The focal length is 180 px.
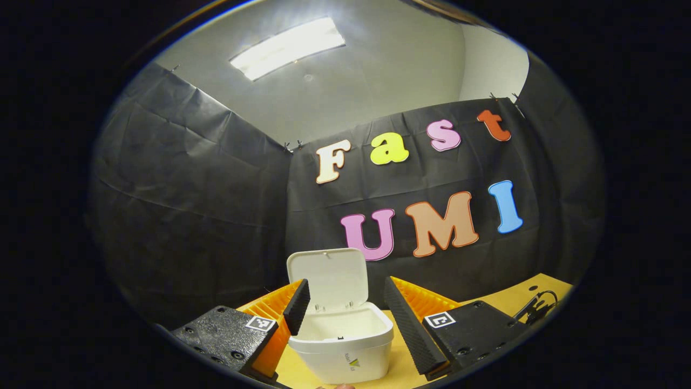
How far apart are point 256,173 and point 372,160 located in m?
0.694

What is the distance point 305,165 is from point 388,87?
154.7 centimetres

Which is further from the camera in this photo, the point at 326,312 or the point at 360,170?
the point at 360,170

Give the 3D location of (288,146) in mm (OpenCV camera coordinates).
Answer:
(-488, -484, 1351)

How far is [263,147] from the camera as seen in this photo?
3.191ft

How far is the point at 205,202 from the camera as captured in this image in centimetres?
52.9

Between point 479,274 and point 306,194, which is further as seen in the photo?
point 306,194

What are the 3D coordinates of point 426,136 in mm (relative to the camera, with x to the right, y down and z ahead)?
(472, -393, 860)

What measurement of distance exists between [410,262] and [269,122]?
2.496 metres

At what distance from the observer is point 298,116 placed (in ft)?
6.754

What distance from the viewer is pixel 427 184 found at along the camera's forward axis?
80.2 centimetres

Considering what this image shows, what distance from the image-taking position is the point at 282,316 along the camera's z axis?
0.073 meters

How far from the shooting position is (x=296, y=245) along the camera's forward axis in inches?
40.74

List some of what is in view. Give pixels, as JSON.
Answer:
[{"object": "bin", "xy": [343, 345]}, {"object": "black cable", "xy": [534, 308]}]

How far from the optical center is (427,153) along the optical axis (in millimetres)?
838

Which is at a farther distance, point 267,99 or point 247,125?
point 267,99

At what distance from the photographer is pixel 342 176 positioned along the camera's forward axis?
1049mm

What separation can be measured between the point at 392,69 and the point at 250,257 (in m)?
2.318
